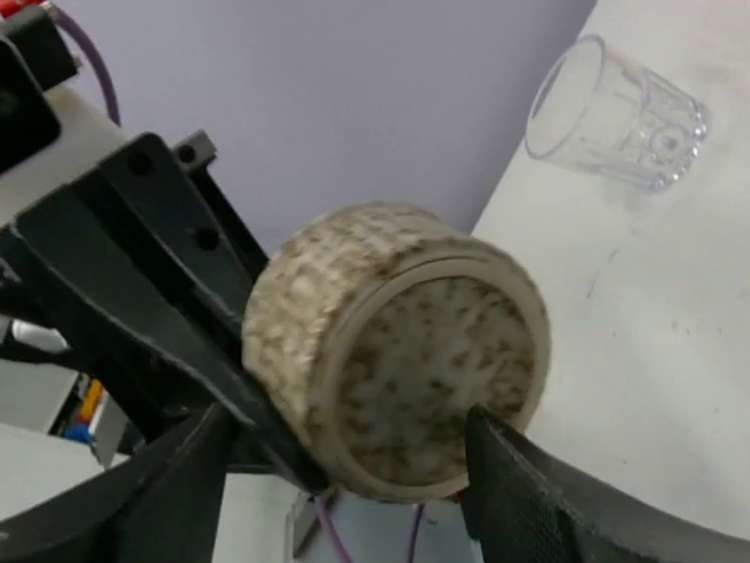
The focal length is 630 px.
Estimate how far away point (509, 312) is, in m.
0.146
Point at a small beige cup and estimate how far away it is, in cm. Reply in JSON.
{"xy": [390, 322], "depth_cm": 13.8}
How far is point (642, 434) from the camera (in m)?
0.377
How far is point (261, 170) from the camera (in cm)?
72.1
